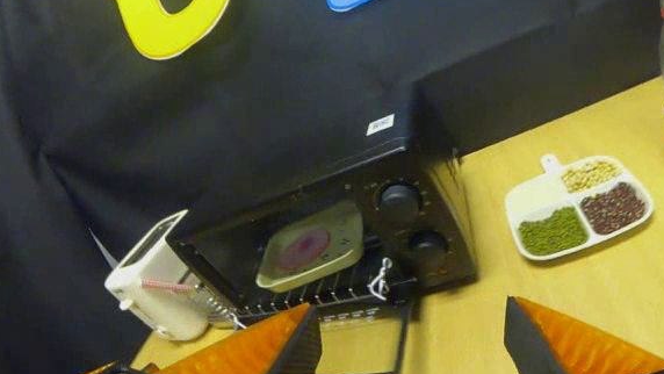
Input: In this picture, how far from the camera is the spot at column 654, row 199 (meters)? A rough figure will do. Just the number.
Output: 0.28
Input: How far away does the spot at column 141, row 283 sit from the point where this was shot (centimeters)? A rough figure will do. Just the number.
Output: 50
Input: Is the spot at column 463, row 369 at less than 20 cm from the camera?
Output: no
